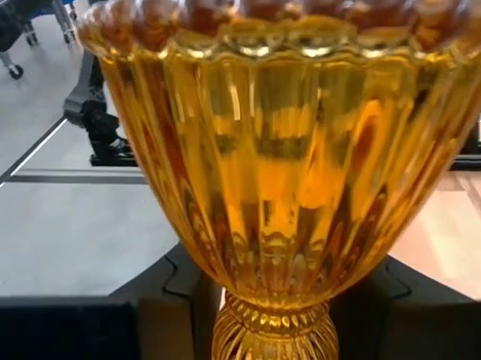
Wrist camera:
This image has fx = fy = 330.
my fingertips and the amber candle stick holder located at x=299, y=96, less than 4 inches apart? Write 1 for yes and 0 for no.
1
